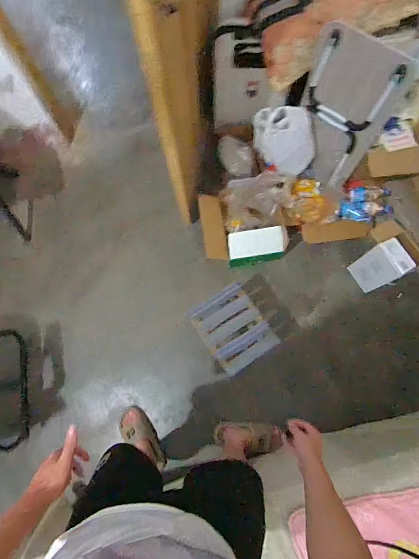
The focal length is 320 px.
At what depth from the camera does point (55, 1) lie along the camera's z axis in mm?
1830

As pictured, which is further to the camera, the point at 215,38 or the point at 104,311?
the point at 104,311

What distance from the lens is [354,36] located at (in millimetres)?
1100

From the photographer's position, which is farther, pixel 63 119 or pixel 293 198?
pixel 63 119

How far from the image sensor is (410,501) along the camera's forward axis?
0.868 metres

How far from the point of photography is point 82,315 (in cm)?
159.0

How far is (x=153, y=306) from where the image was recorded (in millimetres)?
1609

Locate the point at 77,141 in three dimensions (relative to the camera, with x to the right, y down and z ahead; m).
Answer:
(-0.801, -0.836, 1.926)

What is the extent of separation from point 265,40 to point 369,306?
48.01 inches

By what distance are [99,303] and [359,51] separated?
1.516 m

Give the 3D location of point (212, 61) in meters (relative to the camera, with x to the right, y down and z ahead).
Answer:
(0.014, -0.908, 1.322)

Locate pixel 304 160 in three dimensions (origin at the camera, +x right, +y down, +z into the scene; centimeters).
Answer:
(43.0, -53.6, 143.5)

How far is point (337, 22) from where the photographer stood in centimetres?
110.4

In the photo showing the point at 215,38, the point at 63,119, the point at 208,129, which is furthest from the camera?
the point at 63,119

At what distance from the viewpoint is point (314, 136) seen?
1391mm

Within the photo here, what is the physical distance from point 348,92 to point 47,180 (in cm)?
151.7

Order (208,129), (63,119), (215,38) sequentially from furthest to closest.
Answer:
(63,119)
(208,129)
(215,38)

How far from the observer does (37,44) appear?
1928mm

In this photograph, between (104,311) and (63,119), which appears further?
(63,119)

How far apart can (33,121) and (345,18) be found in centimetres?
142.2

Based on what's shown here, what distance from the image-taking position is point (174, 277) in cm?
163.1

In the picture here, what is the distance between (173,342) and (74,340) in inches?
18.95

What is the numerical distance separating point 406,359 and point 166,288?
1.169 meters
